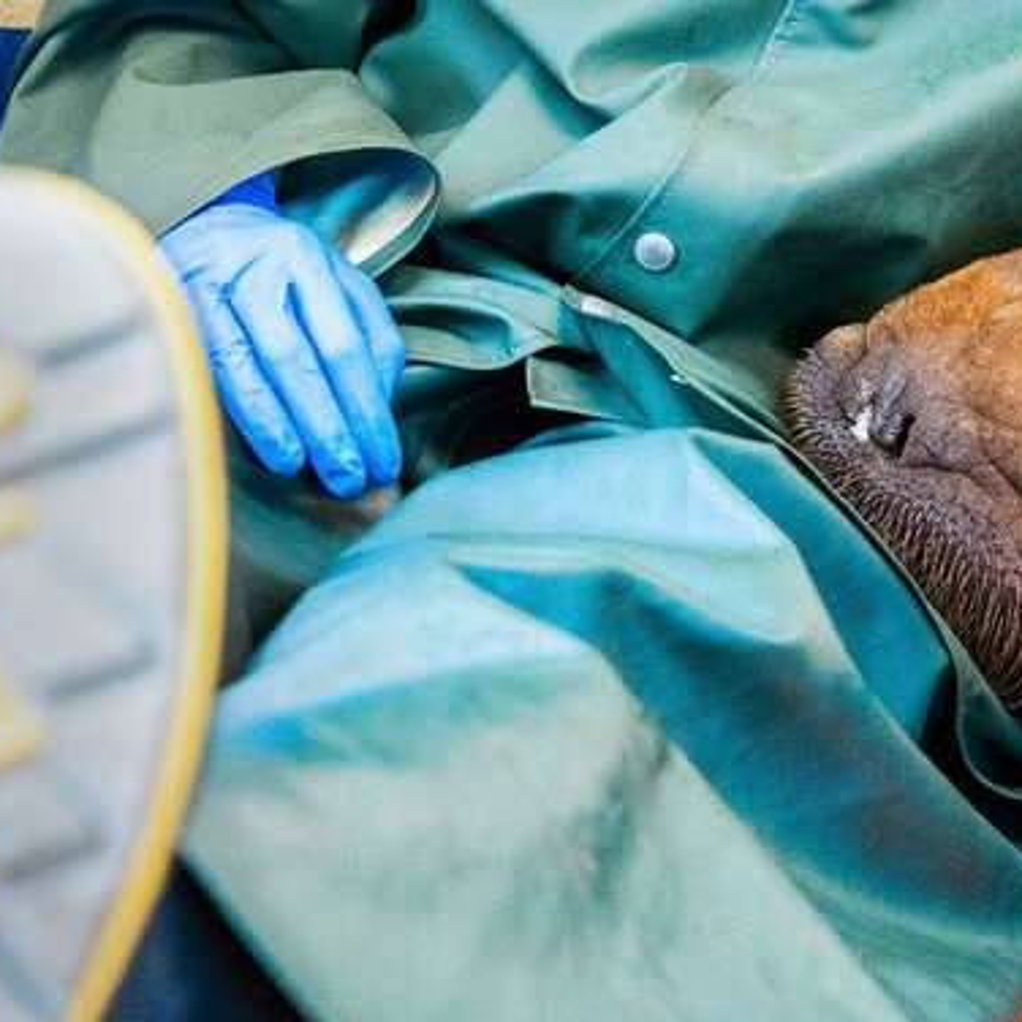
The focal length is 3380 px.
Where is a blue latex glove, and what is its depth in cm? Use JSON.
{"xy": [292, 341], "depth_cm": 143.9}
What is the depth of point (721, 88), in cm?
159.8
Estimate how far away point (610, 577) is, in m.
1.304
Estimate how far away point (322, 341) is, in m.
1.449
